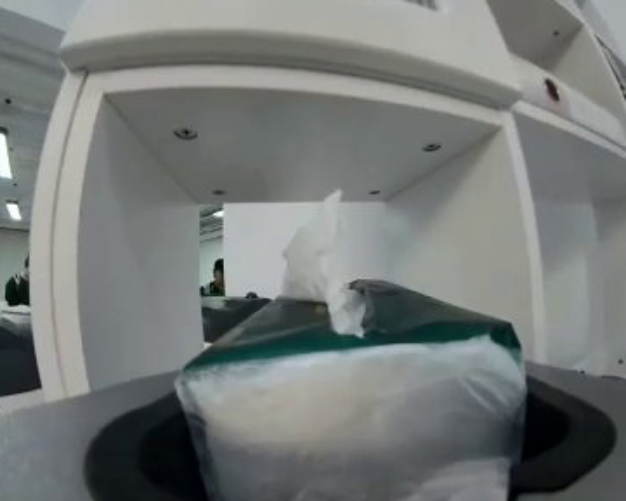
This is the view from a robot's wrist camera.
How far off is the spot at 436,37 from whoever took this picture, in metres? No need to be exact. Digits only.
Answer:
0.12
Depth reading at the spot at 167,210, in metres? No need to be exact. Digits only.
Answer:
0.21
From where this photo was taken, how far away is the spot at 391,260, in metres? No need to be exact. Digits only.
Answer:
0.35
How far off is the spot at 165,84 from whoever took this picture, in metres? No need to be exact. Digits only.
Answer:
0.11
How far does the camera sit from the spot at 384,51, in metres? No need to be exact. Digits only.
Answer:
0.12
